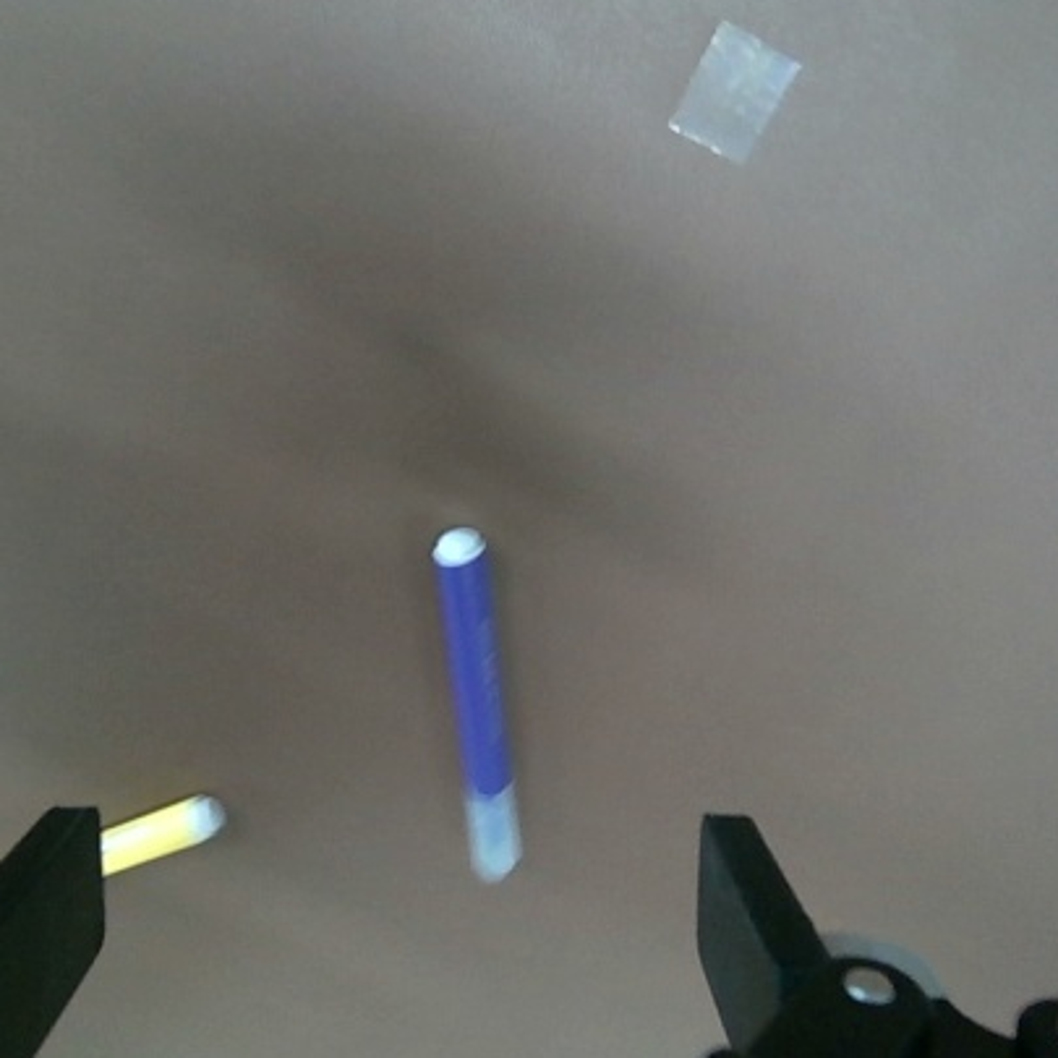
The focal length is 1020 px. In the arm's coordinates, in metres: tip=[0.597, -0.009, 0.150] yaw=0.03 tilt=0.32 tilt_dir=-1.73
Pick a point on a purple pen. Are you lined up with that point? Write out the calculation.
Purple pen: pixel (463, 552)
Where the gripper would land: (463, 450)
Error right in the picture: about 0.000 m
Error up in the picture: about -0.032 m
Picture right, in the arm's axes = (cos(yaw), sin(yaw)) = (cos(0.03), sin(0.03)) = (1.000, 0.030)
Picture up, in the arm's axes = (-sin(yaw), cos(yaw)) = (-0.030, 1.000)
Move = error right * picture right + error up * picture up = 0.000 * (1.000, 0.030) + (-0.032) * (-0.030, 1.000) = (0.001, -0.032) m
New position = tip + move = (0.597, -0.009) + (0.001, -0.032) = (0.598, -0.041) m
Distance to move = sqrt(0.001^2 + (-0.032)^2) = 0.032 m
Lined up (within 0.02 m)? 0.032 >= 0.02, so no
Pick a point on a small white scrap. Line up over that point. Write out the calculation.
Small white scrap: pixel (740, 77)
Where the gripper would land: (463, 450)
Error right in the picture: about 0.076 m
Error up in the picture: about 0.108 m
Picture right, in the arm's axes = (cos(yaw), sin(yaw)) = (cos(0.03), sin(0.03)) = (1.000, 0.030)
Picture up, in the arm's axes = (-sin(yaw), cos(yaw)) = (-0.030, 1.000)
Move = error right * picture right + error up * picture up = 0.076 * (1.000, 0.030) + 0.108 * (-0.030, 1.000) = (0.073, 0.110) m
New position = tip + move = (0.597, -0.009) + (0.073, 0.110) = (0.670, 0.101) m
Distance to move = sqrt(0.073^2 + 0.110^2) = 0.132 m
Lined up already (within 0.02 m)? 0.132 >= 0.02, so no
